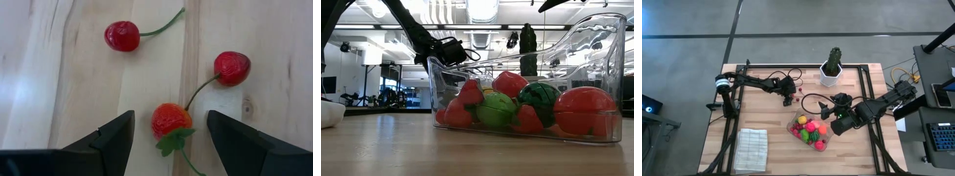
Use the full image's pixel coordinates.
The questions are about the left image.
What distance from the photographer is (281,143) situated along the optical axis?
62mm

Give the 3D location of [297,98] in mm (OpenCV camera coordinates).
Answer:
(96, 6, 107)

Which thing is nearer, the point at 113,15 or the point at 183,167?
the point at 183,167

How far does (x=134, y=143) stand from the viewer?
0.372ft

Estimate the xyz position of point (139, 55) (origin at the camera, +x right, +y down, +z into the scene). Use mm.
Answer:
(-14, -26, 123)

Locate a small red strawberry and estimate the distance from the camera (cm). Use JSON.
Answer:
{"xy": [169, 122], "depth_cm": 9.6}

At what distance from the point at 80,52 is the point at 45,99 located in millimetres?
47

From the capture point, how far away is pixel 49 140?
0.120 m

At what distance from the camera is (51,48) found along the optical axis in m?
0.131

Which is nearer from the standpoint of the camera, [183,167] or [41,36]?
[183,167]

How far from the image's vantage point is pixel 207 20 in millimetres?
122

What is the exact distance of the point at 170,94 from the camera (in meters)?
0.116

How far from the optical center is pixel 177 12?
0.411 ft

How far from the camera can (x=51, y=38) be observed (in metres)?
0.133

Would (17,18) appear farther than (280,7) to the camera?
Yes

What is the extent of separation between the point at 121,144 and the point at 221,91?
0.077 m

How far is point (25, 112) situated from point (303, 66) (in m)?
0.211

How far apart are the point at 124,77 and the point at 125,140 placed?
0.171 ft
